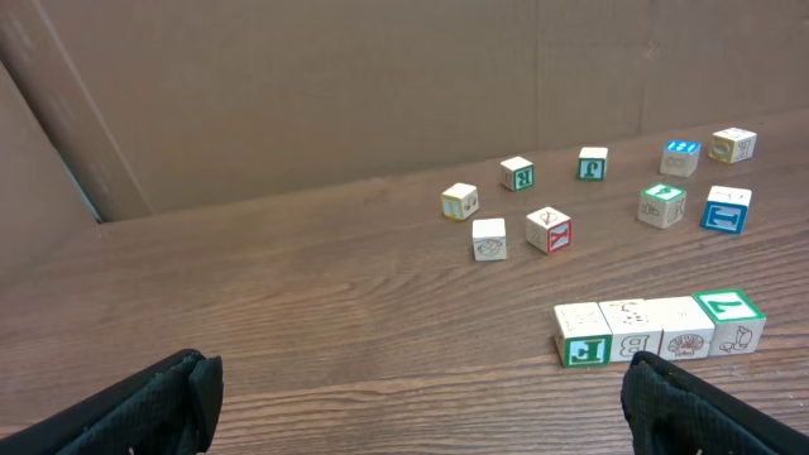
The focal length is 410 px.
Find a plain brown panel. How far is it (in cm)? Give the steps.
Location: (316, 87)
Endpoints: (33, 110), (783, 110)
Apparent size = 783 - 33 = 750 px
Actual size ≈ 108.5 cm
Depth = focal length × actual size / apparent size = 410 × 108.5 / 750 = 59.3 cm
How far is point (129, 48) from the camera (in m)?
0.557
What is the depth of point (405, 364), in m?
0.308
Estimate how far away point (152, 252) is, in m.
0.546
